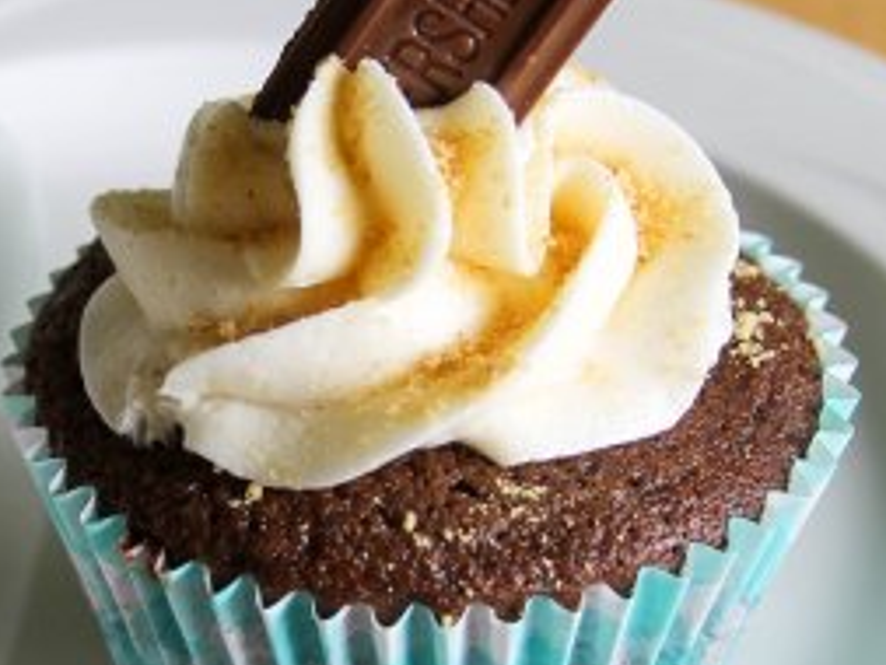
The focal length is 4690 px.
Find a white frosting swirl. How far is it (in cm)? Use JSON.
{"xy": [411, 278], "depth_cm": 36.3}
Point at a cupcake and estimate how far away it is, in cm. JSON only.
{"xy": [425, 435], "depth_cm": 36.0}
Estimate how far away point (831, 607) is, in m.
0.403
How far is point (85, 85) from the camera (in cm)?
46.1
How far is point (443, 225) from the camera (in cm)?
36.3
